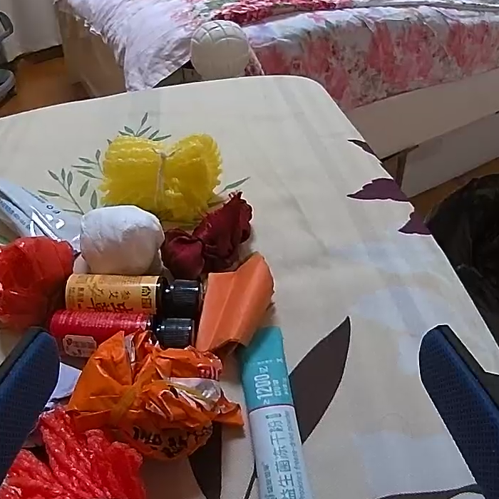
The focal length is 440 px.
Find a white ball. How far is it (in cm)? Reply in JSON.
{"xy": [221, 50], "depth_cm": 62.1}
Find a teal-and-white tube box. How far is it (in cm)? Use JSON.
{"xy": [272, 423], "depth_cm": 16.1}
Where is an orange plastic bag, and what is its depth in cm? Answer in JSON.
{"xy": [161, 400], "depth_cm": 14.2}
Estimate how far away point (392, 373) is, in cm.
18.9
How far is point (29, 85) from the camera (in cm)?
229.7
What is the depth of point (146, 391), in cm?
14.4
